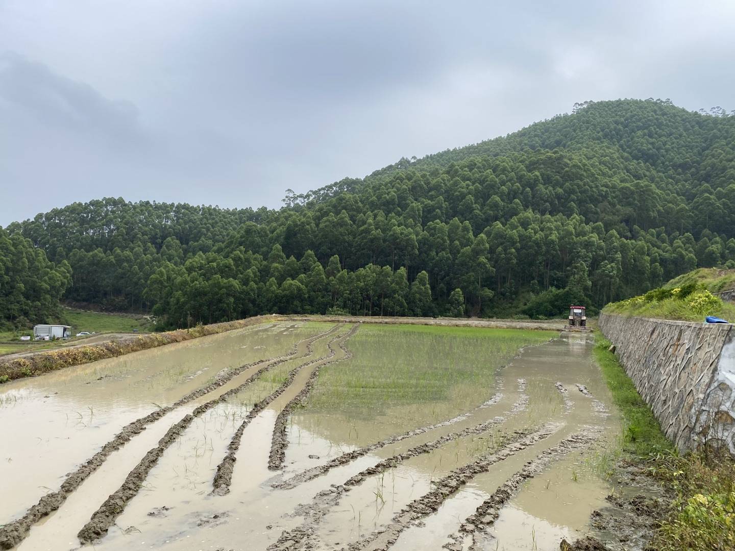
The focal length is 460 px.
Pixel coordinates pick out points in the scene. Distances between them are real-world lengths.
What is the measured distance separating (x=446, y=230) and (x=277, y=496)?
226 ft

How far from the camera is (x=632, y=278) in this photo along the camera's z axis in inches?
2542

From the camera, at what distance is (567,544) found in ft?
14.5

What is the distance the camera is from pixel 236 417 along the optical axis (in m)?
9.09

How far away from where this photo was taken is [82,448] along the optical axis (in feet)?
22.8

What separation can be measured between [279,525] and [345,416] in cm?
459

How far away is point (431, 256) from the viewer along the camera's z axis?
70.1 metres

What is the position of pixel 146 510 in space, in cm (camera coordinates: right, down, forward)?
(-239, 255, 500)

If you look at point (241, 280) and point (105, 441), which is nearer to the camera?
point (105, 441)

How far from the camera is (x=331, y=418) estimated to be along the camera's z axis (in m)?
9.14

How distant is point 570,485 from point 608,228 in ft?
267

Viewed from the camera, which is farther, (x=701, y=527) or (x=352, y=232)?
(x=352, y=232)

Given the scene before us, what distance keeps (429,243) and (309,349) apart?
52.4 metres

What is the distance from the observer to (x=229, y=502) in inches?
206

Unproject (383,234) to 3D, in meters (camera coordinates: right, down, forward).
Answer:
(2.48, -6.46, 73.38)

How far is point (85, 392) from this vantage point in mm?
11000

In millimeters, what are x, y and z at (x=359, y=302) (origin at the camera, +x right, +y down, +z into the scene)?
(-1024, 3533, 59625)

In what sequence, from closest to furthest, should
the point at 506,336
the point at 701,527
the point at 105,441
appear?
the point at 701,527, the point at 105,441, the point at 506,336

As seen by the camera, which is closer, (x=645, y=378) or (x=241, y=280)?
(x=645, y=378)

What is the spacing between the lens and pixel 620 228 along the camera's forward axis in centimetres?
7700

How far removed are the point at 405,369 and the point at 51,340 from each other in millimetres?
38031

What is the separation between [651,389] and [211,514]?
9.48 metres

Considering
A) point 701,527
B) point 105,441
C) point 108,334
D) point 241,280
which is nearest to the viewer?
point 701,527
